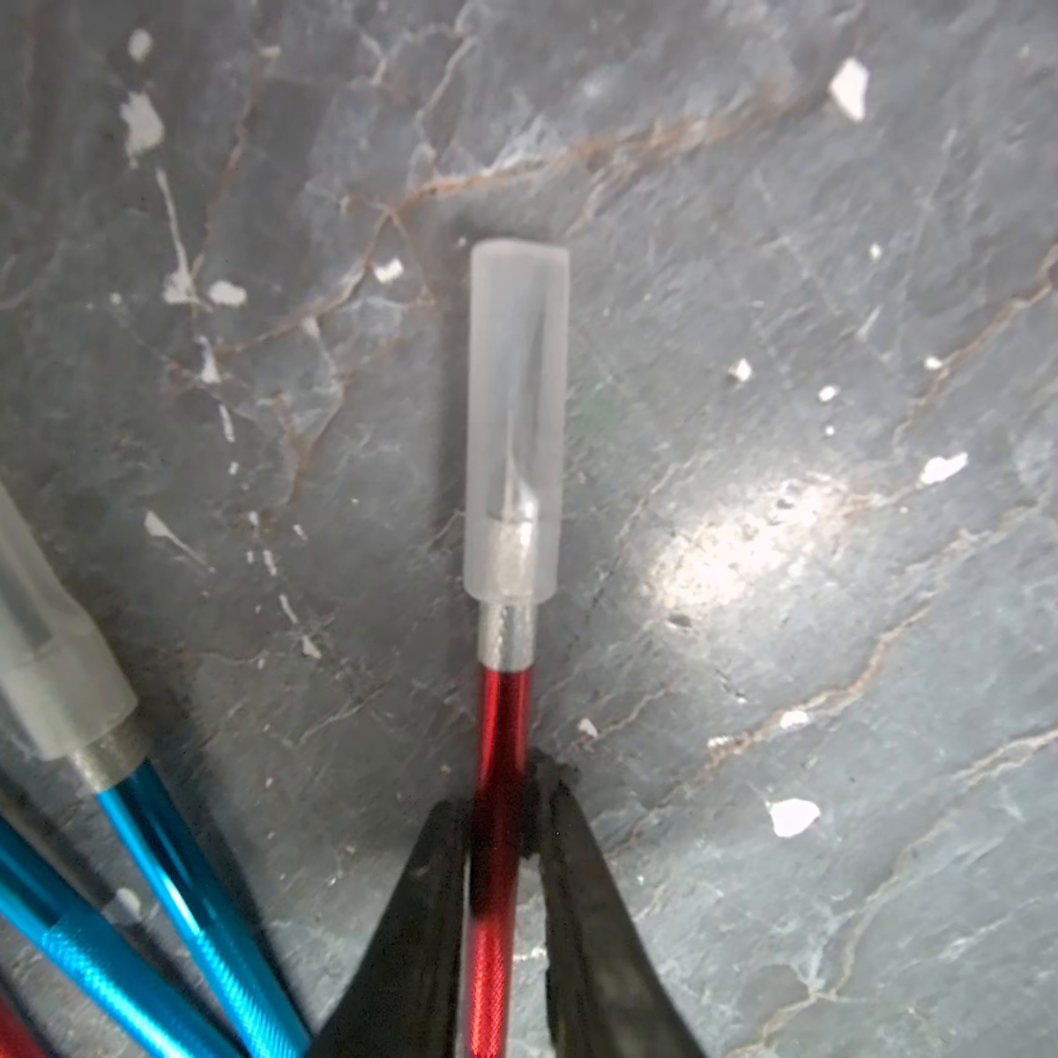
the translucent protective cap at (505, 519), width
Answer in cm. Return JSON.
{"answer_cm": 1.2}
